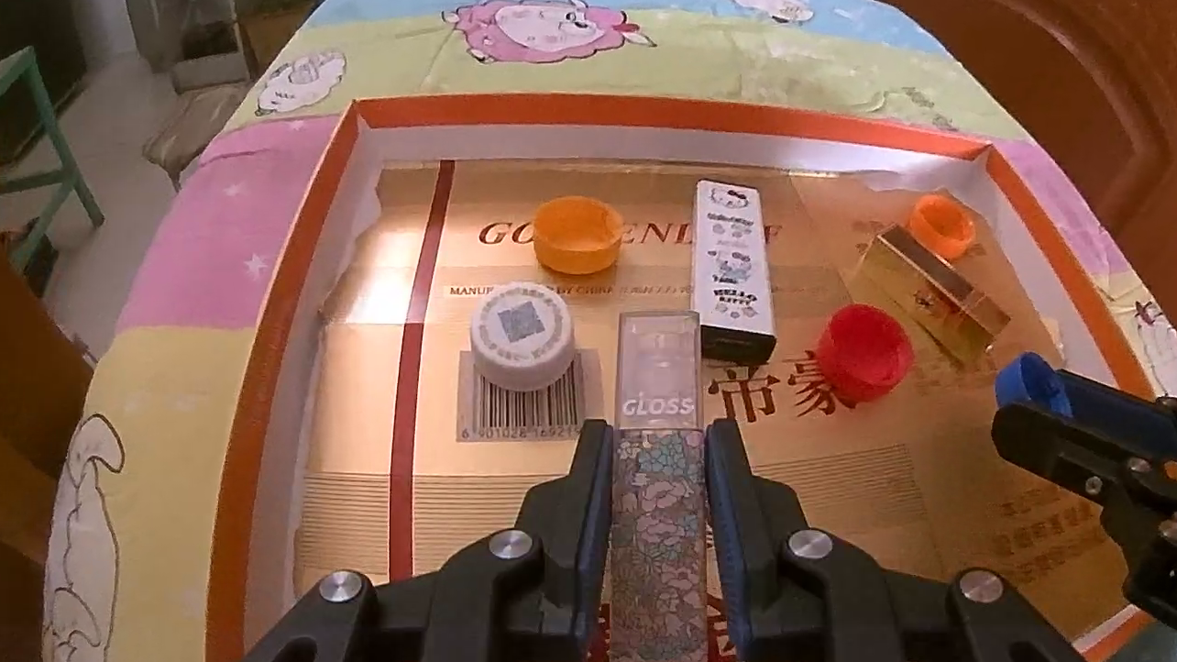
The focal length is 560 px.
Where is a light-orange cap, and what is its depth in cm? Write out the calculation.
Position in the image: (577, 232)
Edge pixels: (532, 236), (623, 236)
Size in the image = 623 - 532 = 91 px
Real size ≈ 3.0 cm
Depth = focal length · real size / size in the image = 560 · 3.0 / 91 = 18.5 cm
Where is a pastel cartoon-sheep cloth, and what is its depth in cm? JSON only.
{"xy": [577, 36], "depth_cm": 31.8}
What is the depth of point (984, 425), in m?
0.172
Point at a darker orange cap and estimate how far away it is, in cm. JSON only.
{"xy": [941, 223], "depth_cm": 23.4}
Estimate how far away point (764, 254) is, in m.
0.189
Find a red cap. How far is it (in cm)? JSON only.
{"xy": [864, 350], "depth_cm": 17.0}
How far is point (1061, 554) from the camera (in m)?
0.143
